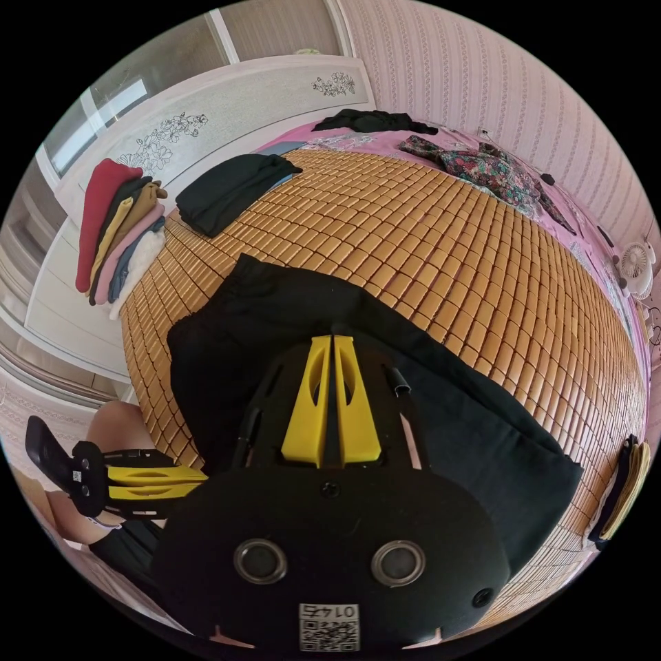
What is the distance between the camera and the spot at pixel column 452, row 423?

0.154m.

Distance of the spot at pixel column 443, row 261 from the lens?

0.244m.

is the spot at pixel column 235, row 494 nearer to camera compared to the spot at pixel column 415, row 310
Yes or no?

Yes.

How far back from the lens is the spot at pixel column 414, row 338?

0.176m.

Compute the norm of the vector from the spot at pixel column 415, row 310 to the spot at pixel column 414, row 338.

0.064m.

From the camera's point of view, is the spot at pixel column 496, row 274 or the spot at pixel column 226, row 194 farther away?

The spot at pixel column 226, row 194.

